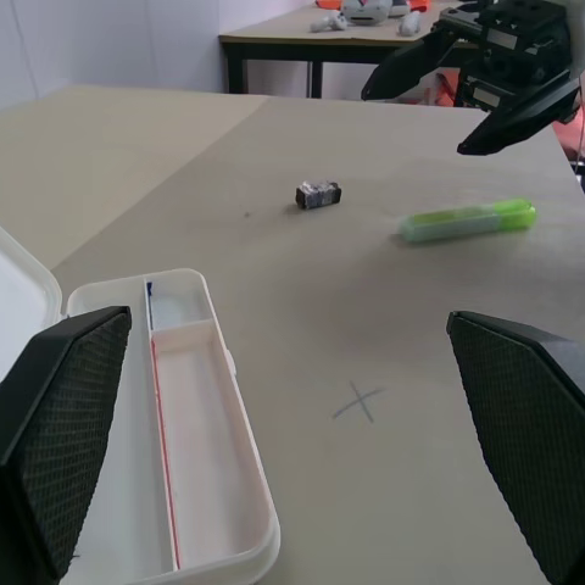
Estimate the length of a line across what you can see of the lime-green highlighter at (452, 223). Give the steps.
True span ≈ 11.2 cm
Endpoints: (398, 231), (535, 212)
Span in the image = √((535 − 398)² + (231 − 212)²) = 138 px
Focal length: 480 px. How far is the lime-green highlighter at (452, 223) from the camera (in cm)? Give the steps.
Distance from the camera = focal length × true span ÷ span in the image = 480 × 11.2 ÷ 138 = 39.0 cm
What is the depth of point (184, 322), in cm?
28.8
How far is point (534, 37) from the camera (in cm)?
26.8
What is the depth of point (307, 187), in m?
0.42
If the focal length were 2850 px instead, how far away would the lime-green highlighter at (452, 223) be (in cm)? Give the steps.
Distance from the camera = focal length × true span ÷ span in the image = 2850 × 11.2 ÷ 138 = 231.3 cm
